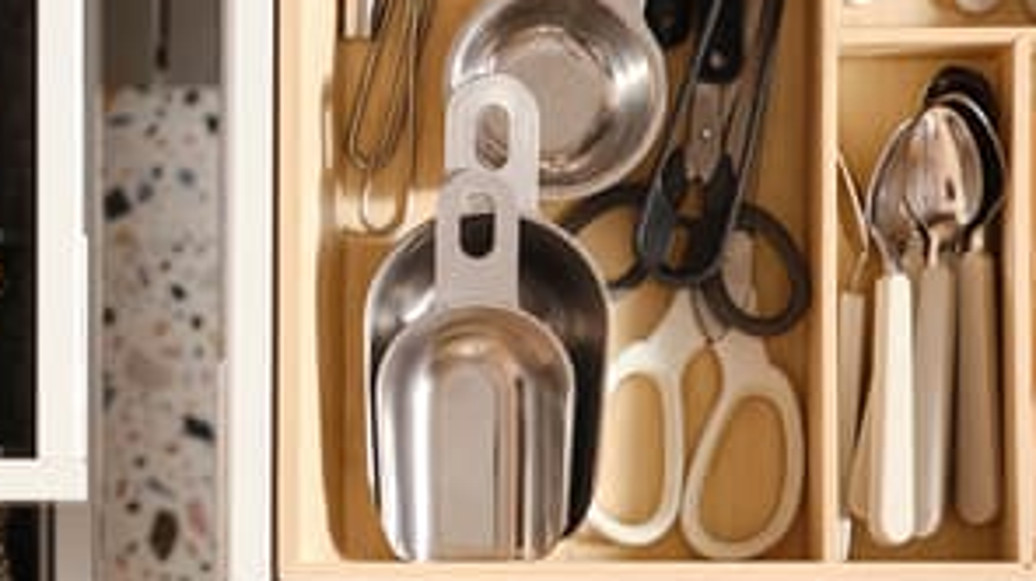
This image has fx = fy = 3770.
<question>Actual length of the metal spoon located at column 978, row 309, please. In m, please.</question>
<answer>0.2m</answer>
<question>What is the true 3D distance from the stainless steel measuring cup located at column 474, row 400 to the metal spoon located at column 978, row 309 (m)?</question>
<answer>0.2m</answer>
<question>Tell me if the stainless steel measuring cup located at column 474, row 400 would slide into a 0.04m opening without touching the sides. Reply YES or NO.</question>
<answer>NO</answer>
